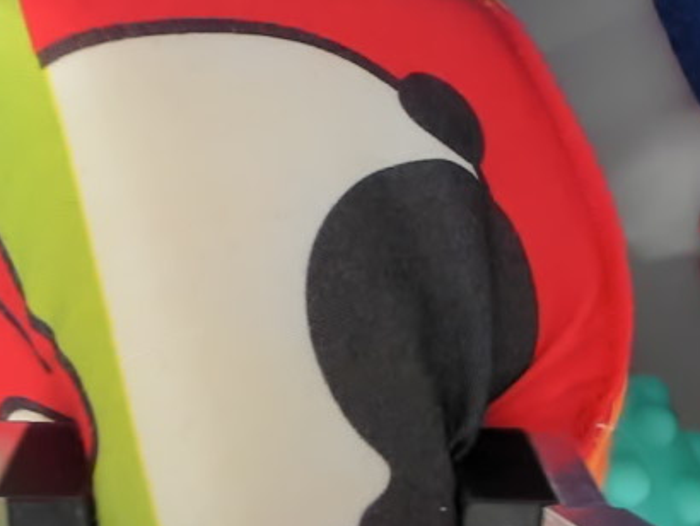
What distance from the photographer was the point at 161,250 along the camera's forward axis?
0.093 meters

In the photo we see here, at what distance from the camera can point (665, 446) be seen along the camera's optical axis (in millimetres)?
172

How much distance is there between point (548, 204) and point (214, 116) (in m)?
0.048

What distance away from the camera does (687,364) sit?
0.211 m

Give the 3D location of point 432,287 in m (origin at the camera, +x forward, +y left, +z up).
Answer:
(0.104, -0.010, -0.003)

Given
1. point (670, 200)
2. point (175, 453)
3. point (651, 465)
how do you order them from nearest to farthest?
point (175, 453)
point (651, 465)
point (670, 200)

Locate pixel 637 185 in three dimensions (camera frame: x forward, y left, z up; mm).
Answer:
(194, -63, 17)

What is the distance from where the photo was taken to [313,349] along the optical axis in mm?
97

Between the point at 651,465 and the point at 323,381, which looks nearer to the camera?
the point at 323,381

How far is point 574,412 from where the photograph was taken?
12.4cm

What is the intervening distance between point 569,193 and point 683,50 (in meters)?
0.067

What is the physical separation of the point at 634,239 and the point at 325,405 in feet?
0.404

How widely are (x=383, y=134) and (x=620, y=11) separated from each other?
0.099 metres

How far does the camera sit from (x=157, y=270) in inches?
3.64

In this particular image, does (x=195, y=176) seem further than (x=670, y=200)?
No

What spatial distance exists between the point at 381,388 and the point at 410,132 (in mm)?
31

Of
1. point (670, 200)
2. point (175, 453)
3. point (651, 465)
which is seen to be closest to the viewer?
point (175, 453)

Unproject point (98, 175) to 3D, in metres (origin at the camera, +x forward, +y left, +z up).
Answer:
(0.093, 0.028, 0.010)

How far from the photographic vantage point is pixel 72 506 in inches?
3.89

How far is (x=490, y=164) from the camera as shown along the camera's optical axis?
0.113 meters

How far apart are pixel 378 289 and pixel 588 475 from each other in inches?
1.41

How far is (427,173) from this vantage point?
0.347ft

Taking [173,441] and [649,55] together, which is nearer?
[173,441]
